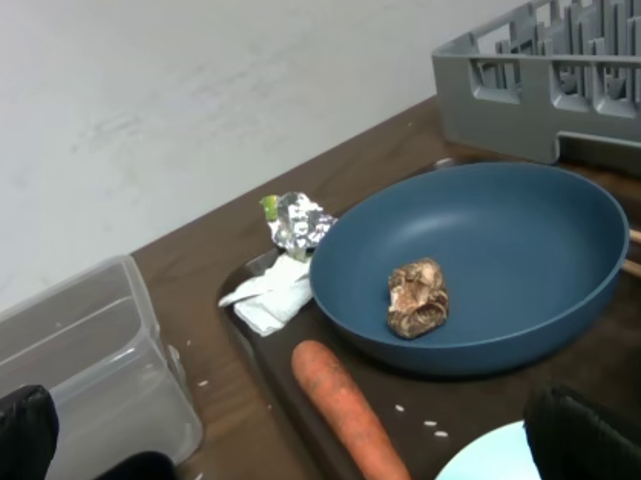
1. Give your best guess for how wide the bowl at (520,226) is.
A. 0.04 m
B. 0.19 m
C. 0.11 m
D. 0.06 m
B
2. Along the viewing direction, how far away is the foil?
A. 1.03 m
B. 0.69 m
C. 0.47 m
C
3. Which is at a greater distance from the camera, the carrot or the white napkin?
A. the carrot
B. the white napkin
B
